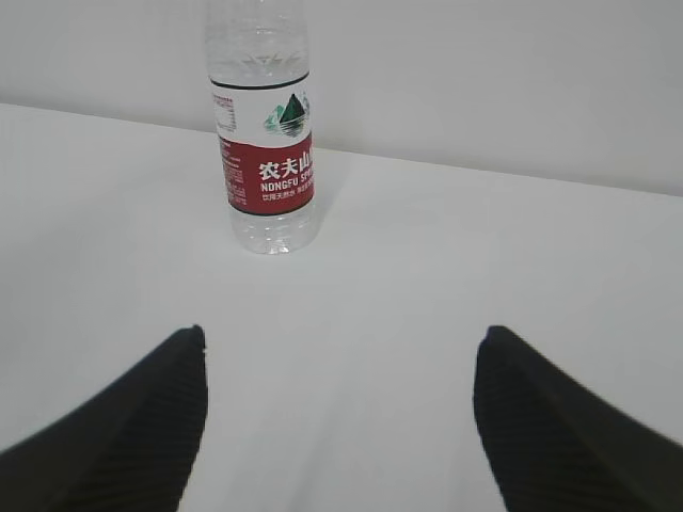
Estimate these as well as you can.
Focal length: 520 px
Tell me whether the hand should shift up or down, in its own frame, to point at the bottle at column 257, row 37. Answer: Up
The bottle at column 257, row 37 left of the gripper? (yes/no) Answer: Yes
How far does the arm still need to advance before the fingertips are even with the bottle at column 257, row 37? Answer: Roughly 9 in
